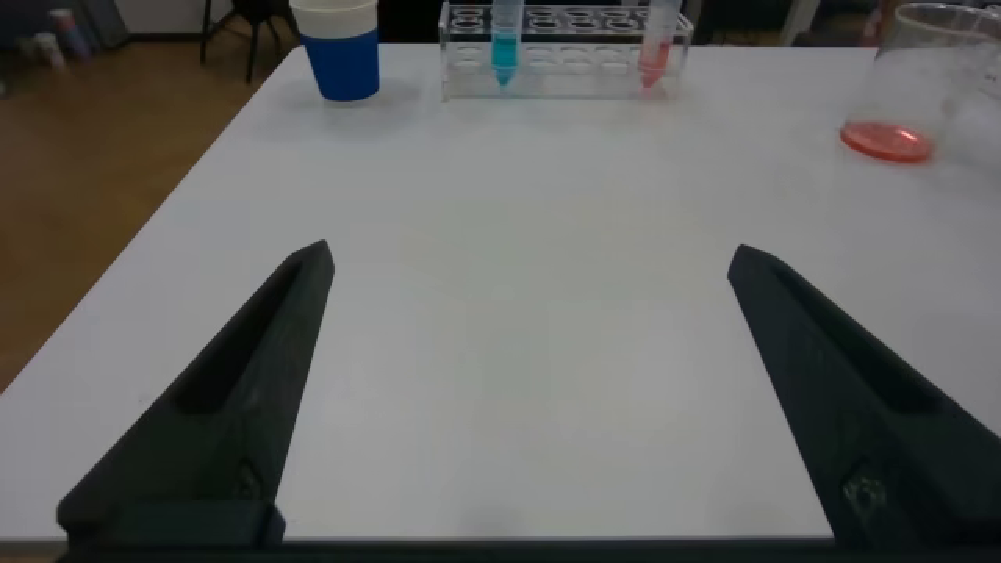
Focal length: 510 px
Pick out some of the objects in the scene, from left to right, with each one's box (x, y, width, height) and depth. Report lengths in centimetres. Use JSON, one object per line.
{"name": "blue and white cup", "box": [289, 0, 91, 102], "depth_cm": 44.1}
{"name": "plastic centrifuge tube", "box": [491, 0, 33, 88], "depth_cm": 47.6}
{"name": "plastic centrifuge tube", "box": [638, 0, 44, 88], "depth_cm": 46.6}
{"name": "glass beaker", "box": [840, 3, 161, 160], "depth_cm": 36.9}

